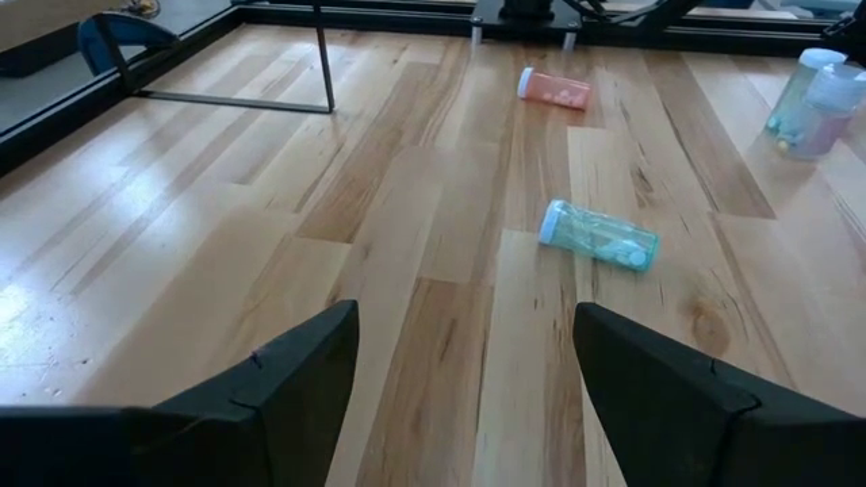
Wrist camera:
Moving the white cap near <816, 56> toward the pink bottle: is that a move to the left or to the right in this view?
A. right
B. left
B
Advancing 20 in: do the gripper fingertips pass the pink bottle?
A. No
B. Yes
B
